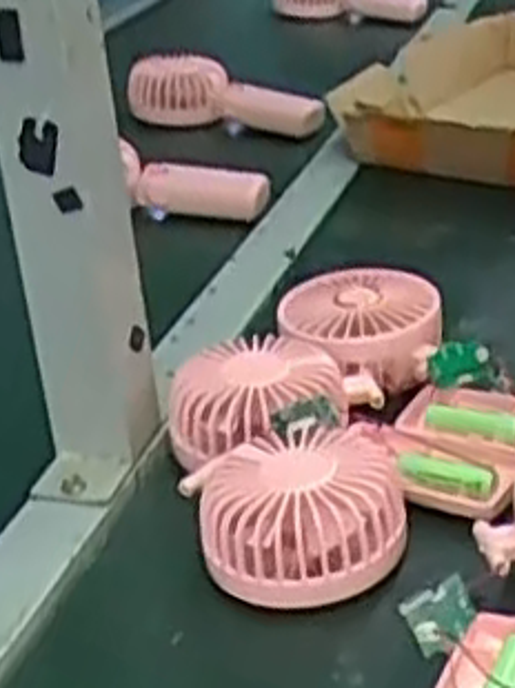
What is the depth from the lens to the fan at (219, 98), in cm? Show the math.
Edge pixels: (126, 85), (324, 104)
Real size across the line of sight ≈ 17.3 cm
Apparent size = √((324 − 126)² + (104 − 85)²) = 199 px
Focal length ≈ 1300 px
Depth = focal length × real size / apparent size = 1300 × 17.3 / 199 = 113.0 cm
